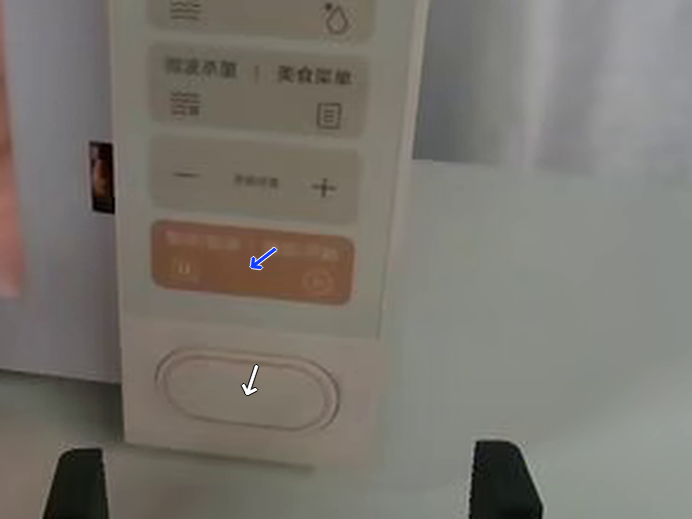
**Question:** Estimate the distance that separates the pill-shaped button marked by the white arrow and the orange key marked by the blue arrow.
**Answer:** 4.6 centimeters.

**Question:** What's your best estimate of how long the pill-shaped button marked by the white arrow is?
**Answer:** 5.8 centimeters.

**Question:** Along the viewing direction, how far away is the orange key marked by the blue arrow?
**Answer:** 26.8 centimeters.

